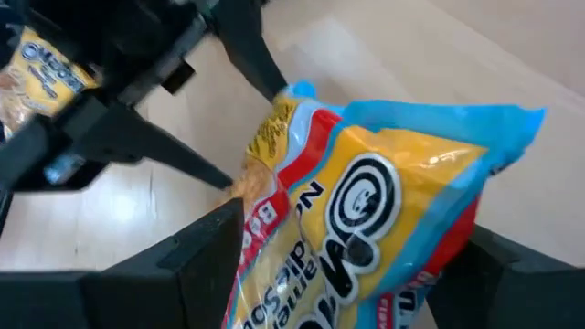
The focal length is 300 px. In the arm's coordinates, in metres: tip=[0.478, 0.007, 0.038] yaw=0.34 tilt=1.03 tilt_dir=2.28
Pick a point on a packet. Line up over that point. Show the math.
Packet: pixel (366, 210)
Spot straight below the gripper: (319, 214)
Error right in the picture ~ 0.023 m
Error up in the picture ~ -0.011 m
Picture right, in the arm's axes = (cos(yaw), sin(yaw)) = (cos(0.34), sin(0.34)) = (0.943, 0.333)
Picture up, in the arm's axes = (-sin(yaw), cos(yaw)) = (-0.333, 0.943)
Move = error right * picture right + error up * picture up = 0.023 * (0.943, 0.333) + (-0.011) * (-0.333, 0.943) = (0.025, -0.003) m
New position = tip + move = (0.478, 0.007) + (0.025, -0.003) = (0.503, 0.004) m
Distance to move = sqrt(0.025**2 + (-0.003)**2) = 0.025 m
Already lined up (within 0.02 m)? 0.025 >= 0.02, so no
